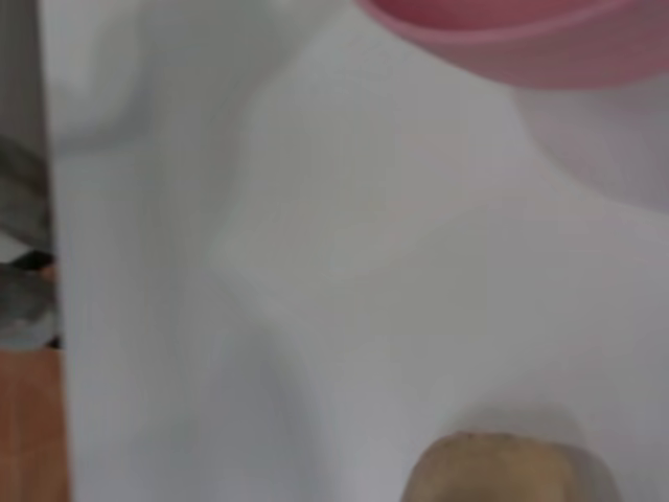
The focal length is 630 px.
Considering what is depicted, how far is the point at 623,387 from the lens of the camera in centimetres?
20.4

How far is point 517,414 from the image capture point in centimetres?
21.8

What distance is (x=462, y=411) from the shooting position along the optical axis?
8.91 inches

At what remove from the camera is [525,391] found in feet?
0.71
